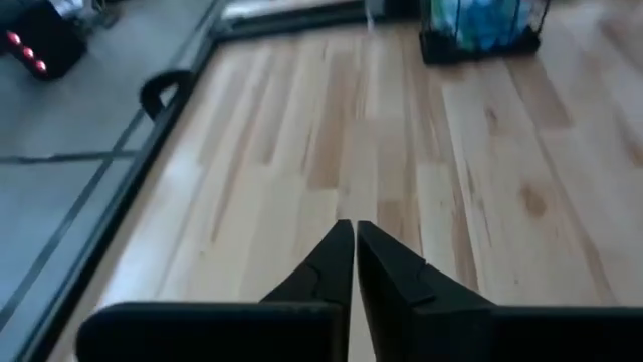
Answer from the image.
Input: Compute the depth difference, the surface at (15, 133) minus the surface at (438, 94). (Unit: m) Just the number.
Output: 1.96
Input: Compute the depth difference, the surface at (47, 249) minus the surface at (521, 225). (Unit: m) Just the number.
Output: 1.31
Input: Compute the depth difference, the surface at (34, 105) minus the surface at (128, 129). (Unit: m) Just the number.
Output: 0.46
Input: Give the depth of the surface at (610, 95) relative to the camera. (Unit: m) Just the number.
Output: 0.38
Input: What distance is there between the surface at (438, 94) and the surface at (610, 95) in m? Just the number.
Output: 0.19
